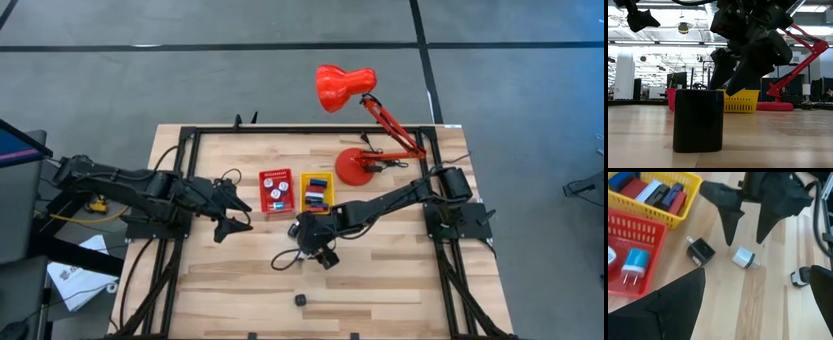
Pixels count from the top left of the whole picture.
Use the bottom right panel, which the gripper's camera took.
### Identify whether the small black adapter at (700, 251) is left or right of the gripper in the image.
left

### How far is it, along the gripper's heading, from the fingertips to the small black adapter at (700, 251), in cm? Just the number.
18.5

